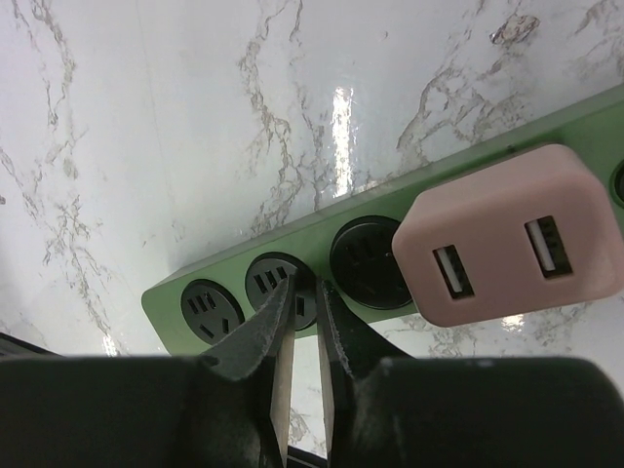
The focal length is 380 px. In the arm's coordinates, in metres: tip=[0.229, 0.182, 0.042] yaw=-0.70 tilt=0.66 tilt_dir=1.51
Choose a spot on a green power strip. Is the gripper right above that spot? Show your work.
Green power strip: pixel (294, 251)
Spot straight below the gripper: (309, 284)
Offset right in the picture ≈ -0.007 m
Offset up in the picture ≈ 0.013 m
Picture right, in the arm's axes = (cos(yaw), sin(yaw)) = (cos(-0.70), sin(-0.70)) = (0.765, -0.644)
Picture up, in the arm's axes = (-sin(yaw), cos(yaw)) = (0.644, 0.765)
Move = offset right * picture right + offset up * picture up = -0.007 * (0.765, -0.644) + 0.013 * (0.644, 0.765) = (0.003, 0.014) m
Target = tip + move = (0.229, 0.182) + (0.003, 0.014) = (0.232, 0.196) m
Length of the move = sqrt(0.003^2 + 0.014^2) = 0.014 m
Lined up (within 0.02 m)? 0.014 < 0.02, so yes
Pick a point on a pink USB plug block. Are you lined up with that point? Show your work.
Pink USB plug block: pixel (507, 248)
Spot straight below the gripper: (309, 284)
Offset right in the picture ≈ 0.064 m
Offset up in the picture ≈ 0.042 m
Picture right, in the arm's axes = (cos(yaw), sin(yaw)) = (cos(-0.70), sin(-0.70)) = (0.765, -0.644)
Picture up, in the arm's axes = (-sin(yaw), cos(yaw)) = (0.644, 0.765)
Move = offset right * picture right + offset up * picture up = 0.064 * (0.765, -0.644) + 0.042 * (0.644, 0.765) = (0.076, -0.009) m
Target = tip + move = (0.229, 0.182) + (0.076, -0.009) = (0.305, 0.173) m
Length of the move = sqrt(0.076^2 + (-0.009)^2) = 0.077 m
Lined up (within 0.02 m)? 0.077 >= 0.02, so no
